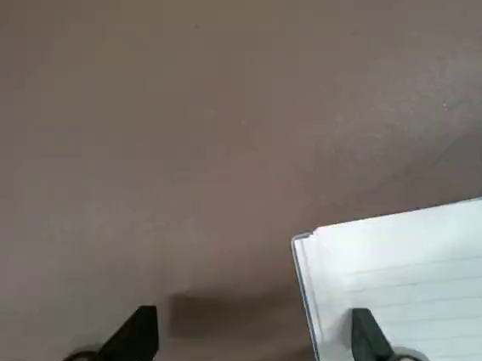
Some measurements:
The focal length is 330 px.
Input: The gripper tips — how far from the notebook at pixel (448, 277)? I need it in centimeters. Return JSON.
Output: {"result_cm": 8.6}
